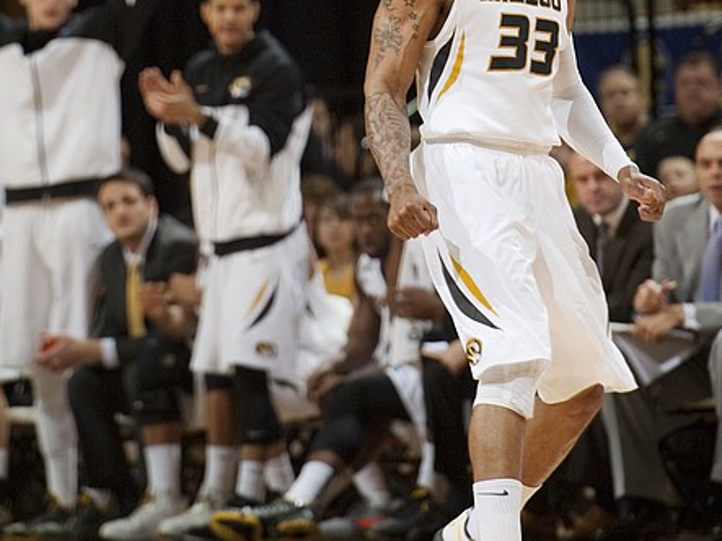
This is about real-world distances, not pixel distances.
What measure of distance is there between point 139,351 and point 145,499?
712mm

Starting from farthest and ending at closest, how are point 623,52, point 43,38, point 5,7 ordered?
point 5,7 → point 623,52 → point 43,38

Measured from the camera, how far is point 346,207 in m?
19.2

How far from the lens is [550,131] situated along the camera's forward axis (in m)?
9.79

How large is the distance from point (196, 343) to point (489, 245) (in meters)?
8.33

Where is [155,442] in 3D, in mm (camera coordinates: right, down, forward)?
(-976, 817, 17631)

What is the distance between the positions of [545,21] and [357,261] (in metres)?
8.73

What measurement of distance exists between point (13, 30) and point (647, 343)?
4.22m

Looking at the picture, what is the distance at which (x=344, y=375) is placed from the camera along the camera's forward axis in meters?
17.6

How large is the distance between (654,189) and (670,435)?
619 cm

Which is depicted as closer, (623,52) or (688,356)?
(688,356)

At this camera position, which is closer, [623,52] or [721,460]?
[721,460]

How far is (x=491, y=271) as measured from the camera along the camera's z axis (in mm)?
9067

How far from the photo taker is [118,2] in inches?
712

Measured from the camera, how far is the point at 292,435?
19105 millimetres

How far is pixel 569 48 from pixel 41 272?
8.23 m

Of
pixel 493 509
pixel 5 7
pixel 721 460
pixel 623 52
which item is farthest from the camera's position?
pixel 5 7

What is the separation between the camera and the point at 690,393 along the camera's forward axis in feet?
51.5

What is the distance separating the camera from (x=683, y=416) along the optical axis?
15800 millimetres

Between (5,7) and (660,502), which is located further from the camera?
(5,7)

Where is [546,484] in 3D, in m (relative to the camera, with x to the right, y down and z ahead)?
(0.81, 0.93, 16.05)

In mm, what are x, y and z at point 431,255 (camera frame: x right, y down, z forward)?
(180, -40, 9491)

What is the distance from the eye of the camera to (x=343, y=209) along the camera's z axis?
1925cm
